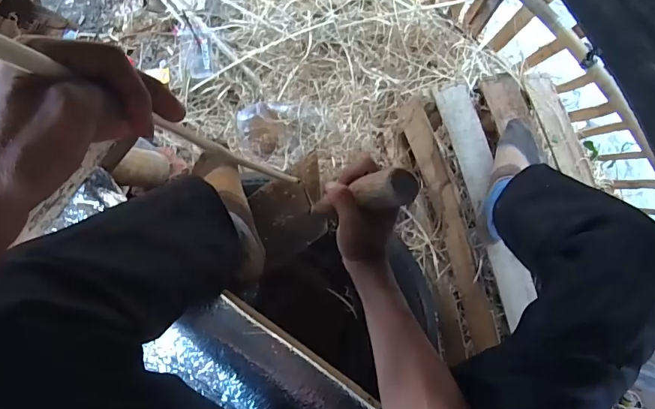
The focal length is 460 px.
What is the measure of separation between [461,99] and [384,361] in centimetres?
58.8

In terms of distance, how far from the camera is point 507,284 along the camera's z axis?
0.77 meters

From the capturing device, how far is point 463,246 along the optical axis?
81.5cm

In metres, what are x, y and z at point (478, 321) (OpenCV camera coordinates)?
(0.289, 0.203, 0.811)

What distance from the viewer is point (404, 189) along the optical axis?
36.8 centimetres

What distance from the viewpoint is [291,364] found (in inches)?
20.84

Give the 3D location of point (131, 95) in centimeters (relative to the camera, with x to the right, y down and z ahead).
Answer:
(-8.8, -5.3, 19.6)

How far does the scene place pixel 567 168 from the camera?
2.814ft

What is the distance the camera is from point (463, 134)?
82.6 cm

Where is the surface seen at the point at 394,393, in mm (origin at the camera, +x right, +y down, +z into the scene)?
(68, 170, 398)

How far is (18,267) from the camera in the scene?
246 mm

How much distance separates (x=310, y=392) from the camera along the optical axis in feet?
1.72

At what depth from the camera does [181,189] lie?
48.4 cm
